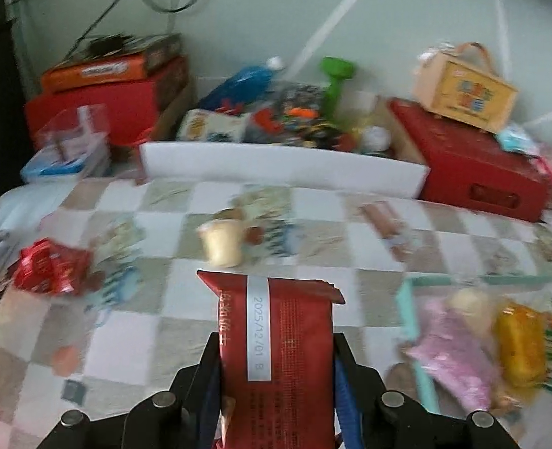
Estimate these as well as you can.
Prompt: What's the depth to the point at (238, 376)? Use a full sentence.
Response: From where the picture was taken, the point at (238, 376) is about 9.5 cm away.

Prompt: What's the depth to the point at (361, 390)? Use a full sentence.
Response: From where the picture was taken, the point at (361, 390) is about 7.9 cm away.

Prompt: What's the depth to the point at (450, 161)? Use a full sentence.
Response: From where the picture was taken, the point at (450, 161) is about 46.2 cm away.

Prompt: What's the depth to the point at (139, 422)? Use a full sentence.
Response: From where the picture was taken, the point at (139, 422) is about 6.2 cm away.

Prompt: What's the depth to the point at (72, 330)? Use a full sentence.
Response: From where the picture was taken, the point at (72, 330) is about 23.0 cm away.

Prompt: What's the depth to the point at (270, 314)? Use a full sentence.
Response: From where the picture was taken, the point at (270, 314) is about 10.4 cm away.

